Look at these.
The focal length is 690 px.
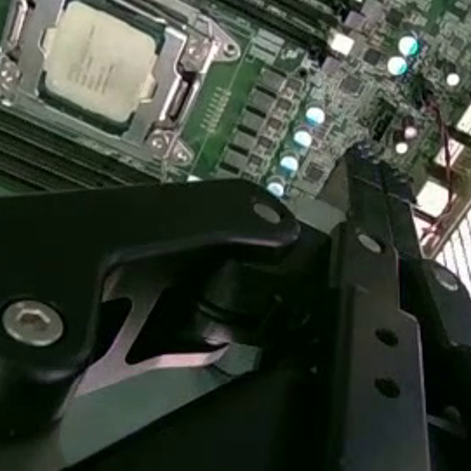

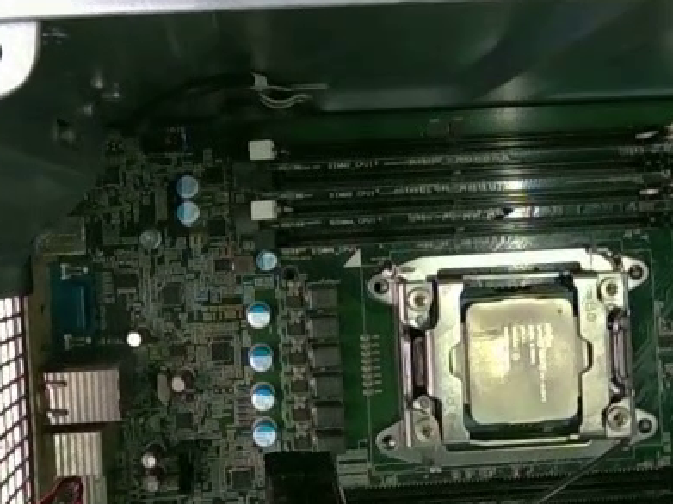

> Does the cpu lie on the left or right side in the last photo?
right
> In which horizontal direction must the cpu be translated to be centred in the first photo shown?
right
